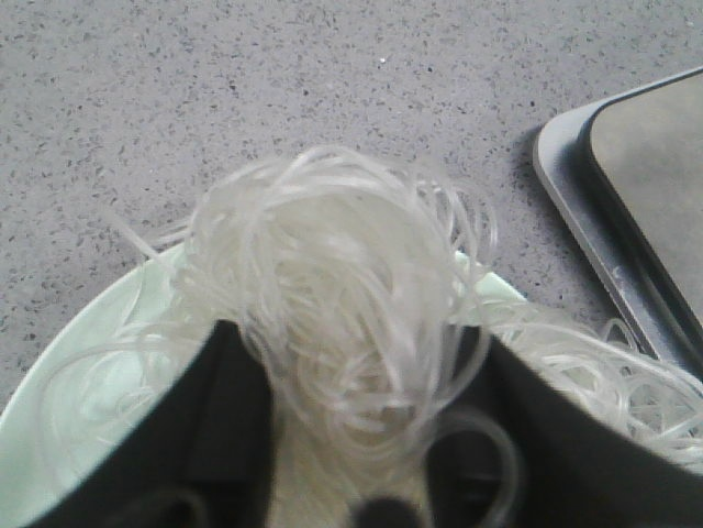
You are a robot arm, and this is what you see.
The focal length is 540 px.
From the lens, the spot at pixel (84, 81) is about 212 millimeters away.
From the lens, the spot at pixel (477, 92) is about 231 millimeters away.
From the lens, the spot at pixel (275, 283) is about 115 millimeters away.
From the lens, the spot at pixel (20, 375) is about 169 millimeters away.
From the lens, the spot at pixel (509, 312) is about 169 millimeters away.
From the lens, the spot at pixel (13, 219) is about 188 millimeters away.
